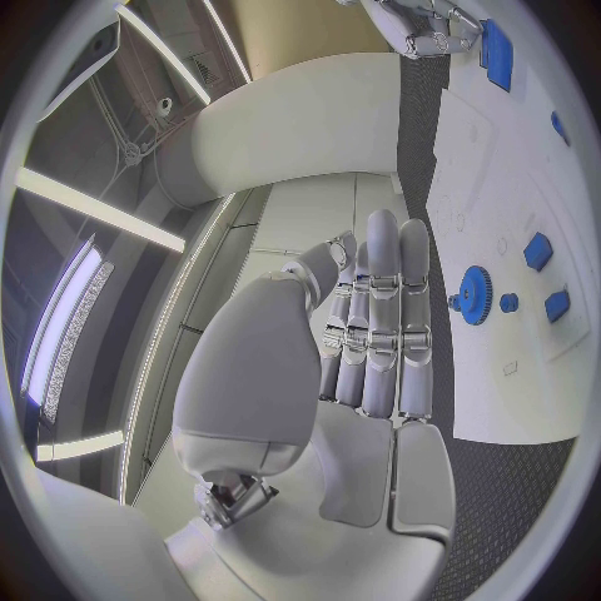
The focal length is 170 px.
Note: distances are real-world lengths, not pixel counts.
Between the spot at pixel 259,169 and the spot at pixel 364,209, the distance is 35.4 in.
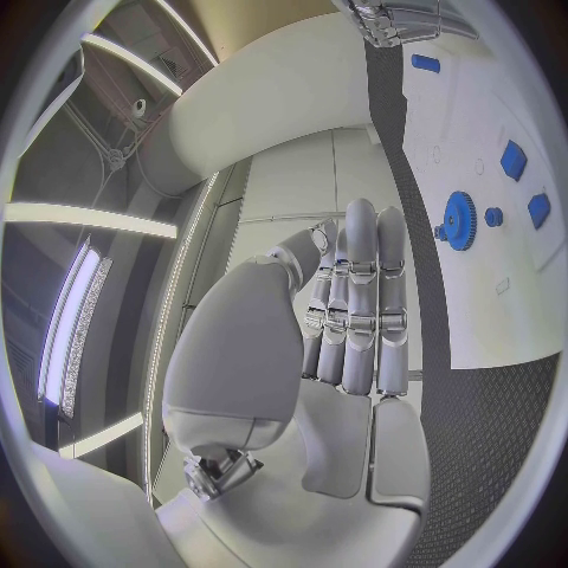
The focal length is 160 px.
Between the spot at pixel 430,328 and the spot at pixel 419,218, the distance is 7.5 in.
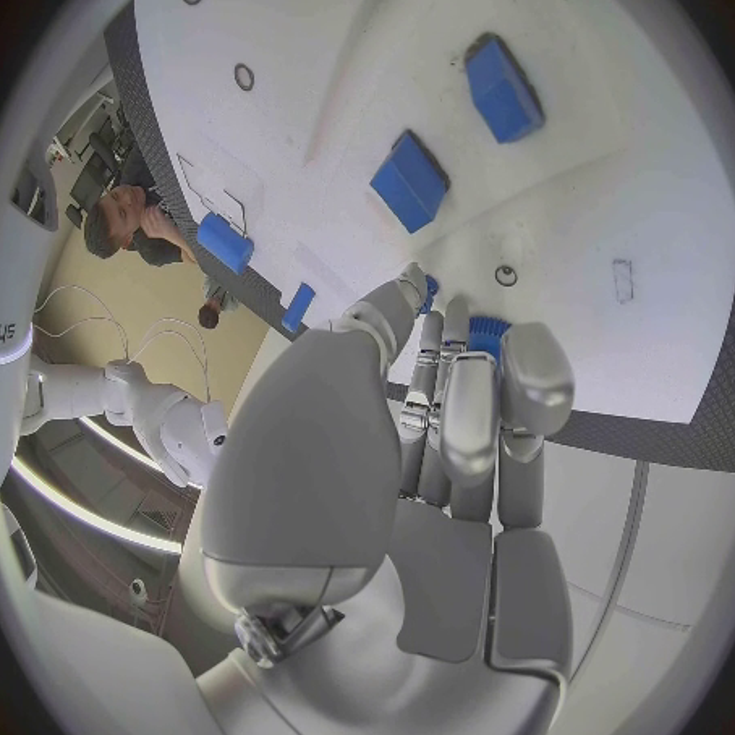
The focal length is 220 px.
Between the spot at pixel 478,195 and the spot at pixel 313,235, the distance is 4.5 in.
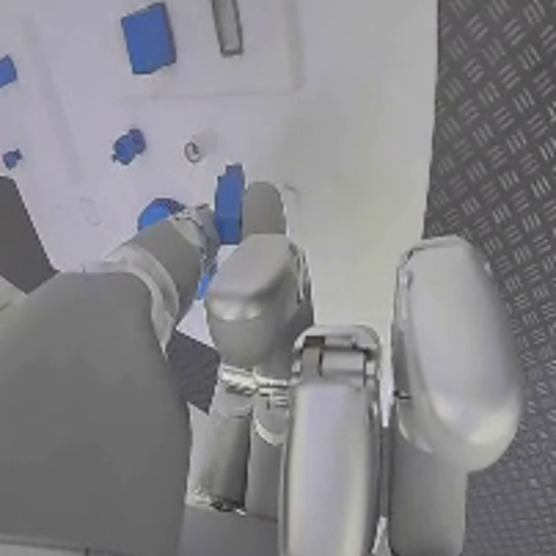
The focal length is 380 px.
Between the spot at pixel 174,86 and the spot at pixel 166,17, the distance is 1.1 in.
